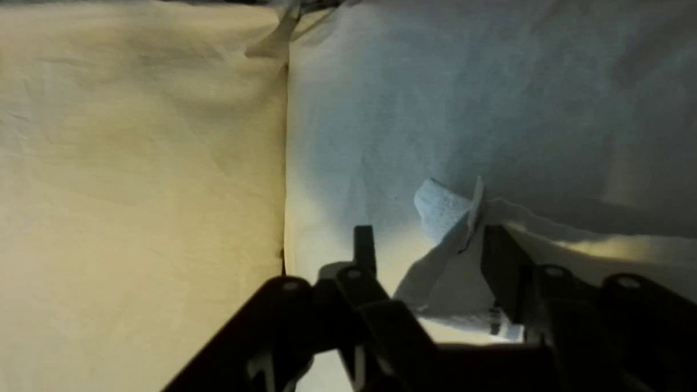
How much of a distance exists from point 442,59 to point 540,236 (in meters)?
0.101

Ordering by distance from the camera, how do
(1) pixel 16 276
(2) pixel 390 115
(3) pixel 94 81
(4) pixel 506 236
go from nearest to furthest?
(4) pixel 506 236
(2) pixel 390 115
(3) pixel 94 81
(1) pixel 16 276

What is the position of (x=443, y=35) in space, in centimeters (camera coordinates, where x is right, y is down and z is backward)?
(4.9, -8.3, -21.6)

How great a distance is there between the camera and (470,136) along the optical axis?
0.699 feet

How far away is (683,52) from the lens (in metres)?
0.175

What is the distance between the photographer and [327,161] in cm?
26.5

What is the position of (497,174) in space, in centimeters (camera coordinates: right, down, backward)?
(7.5, -1.1, -21.0)

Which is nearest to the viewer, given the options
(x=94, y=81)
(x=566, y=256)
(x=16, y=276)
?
(x=566, y=256)

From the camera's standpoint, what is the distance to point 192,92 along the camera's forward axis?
26.9cm

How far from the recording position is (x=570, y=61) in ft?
0.619

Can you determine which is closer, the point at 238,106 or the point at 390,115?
the point at 390,115

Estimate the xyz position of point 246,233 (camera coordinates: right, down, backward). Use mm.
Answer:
(-74, 27, -303)

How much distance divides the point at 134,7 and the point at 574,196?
0.269 meters

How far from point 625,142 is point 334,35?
0.547 feet

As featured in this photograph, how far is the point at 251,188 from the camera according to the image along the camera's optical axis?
0.968 ft

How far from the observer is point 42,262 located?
28.0 centimetres

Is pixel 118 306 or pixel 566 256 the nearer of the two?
pixel 566 256

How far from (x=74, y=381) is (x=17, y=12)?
252 mm

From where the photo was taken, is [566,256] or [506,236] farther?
[566,256]

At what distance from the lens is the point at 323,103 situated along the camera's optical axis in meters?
0.263

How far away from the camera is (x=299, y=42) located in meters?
0.280

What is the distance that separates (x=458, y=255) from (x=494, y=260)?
0.102 feet

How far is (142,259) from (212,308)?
2.49 inches
